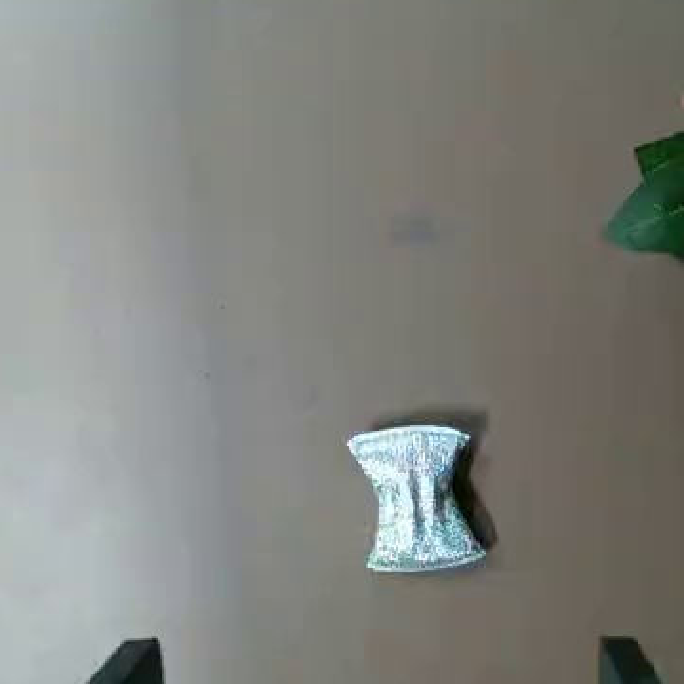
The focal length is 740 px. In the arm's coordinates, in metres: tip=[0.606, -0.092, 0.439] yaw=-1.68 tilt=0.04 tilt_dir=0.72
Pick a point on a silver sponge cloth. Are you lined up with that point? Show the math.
Silver sponge cloth: pixel (422, 536)
Going straight down, the gripper lands at: (435, 408)
Gap right in the picture ≈ -0.010 m
Gap up in the picture ≈ -0.099 m
Picture right, in the arm's axes = (cos(yaw), sin(yaw)) = (cos(-1.68), sin(-1.68)) = (-0.109, -0.994)
Picture up, in the arm's axes = (-sin(yaw), cos(yaw)) = (0.994, -0.109)
Move = gap right * picture right + gap up * picture up = -0.010 * (-0.109, -0.994) + (-0.099) * (0.994, -0.109) = (-0.097, 0.021) m
Goal = tip + move = (0.606, -0.092) + (-0.097, 0.021) = (0.509, -0.071) m
Distance to move = sqrt((-0.097)^2 + 0.021^2) = 0.099 m
Lined up (within 0.02 m)? 0.099 >= 0.02, so no
